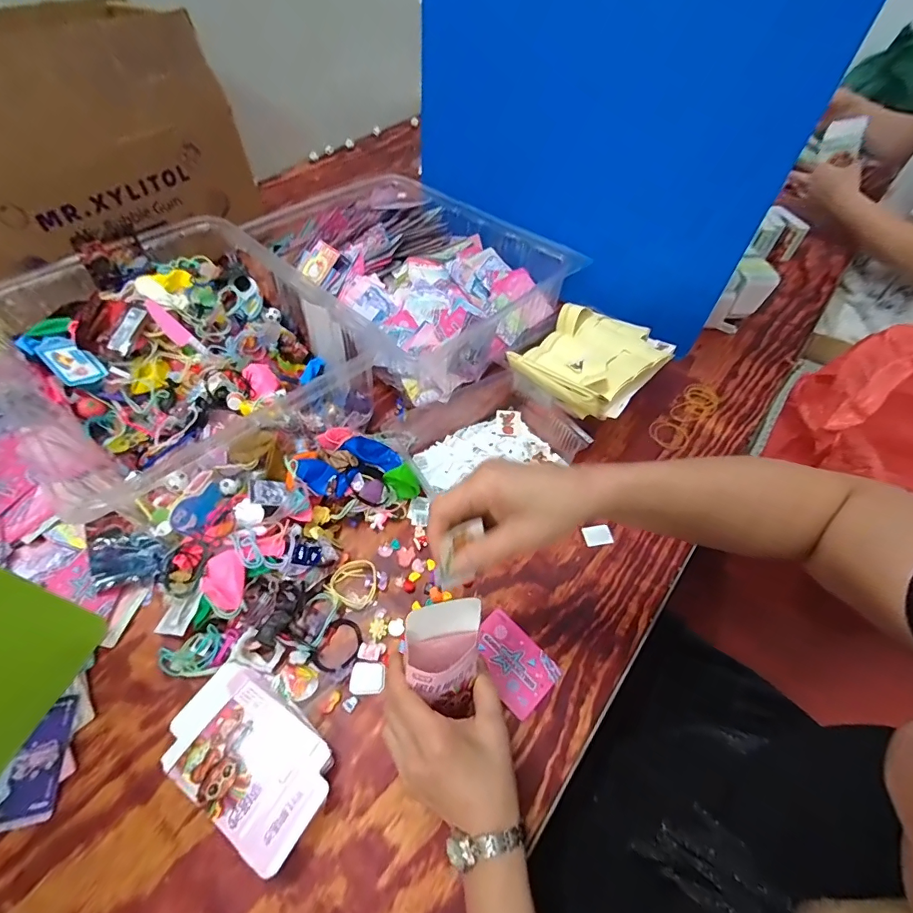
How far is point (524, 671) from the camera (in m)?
0.44
